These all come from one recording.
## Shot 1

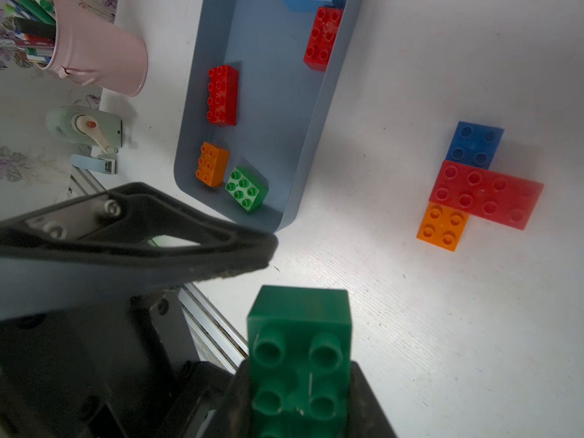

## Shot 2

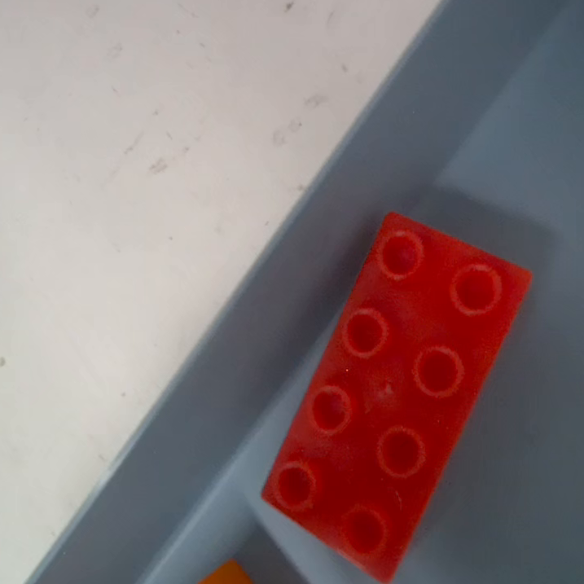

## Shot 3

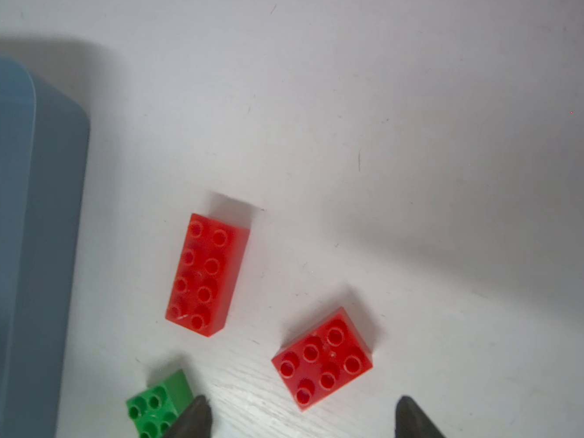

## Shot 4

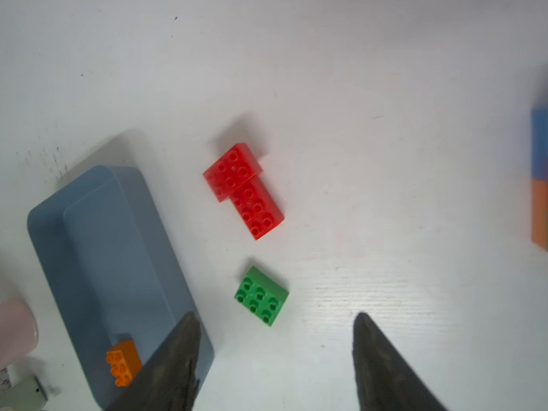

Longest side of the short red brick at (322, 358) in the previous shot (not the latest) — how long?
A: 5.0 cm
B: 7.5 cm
A: 5.0 cm
